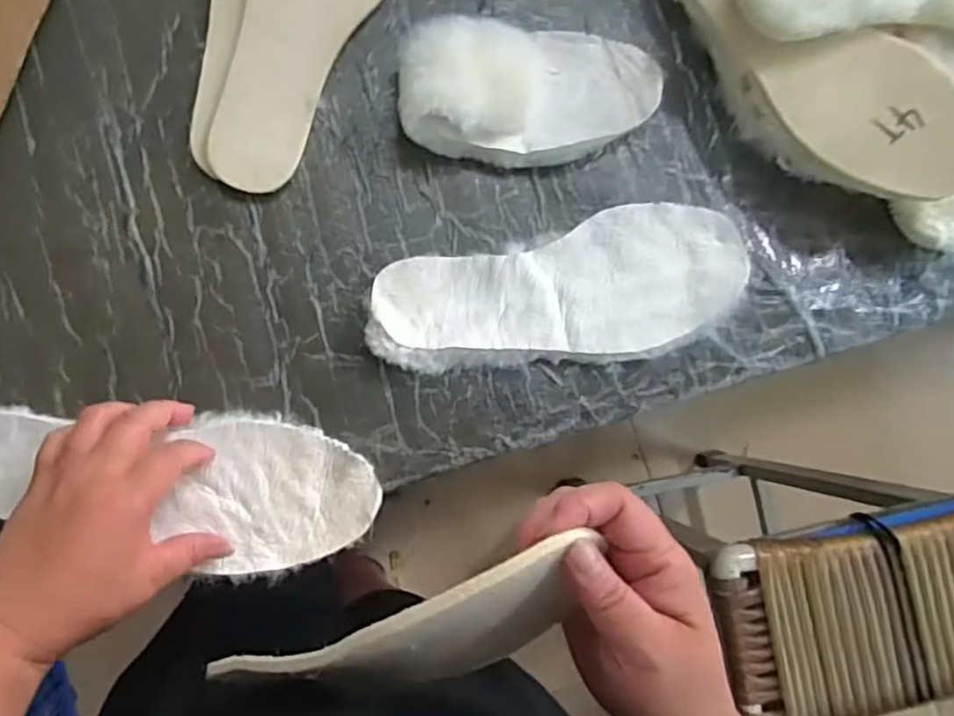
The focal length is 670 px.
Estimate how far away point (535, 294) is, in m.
0.448
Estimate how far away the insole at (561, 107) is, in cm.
46.8
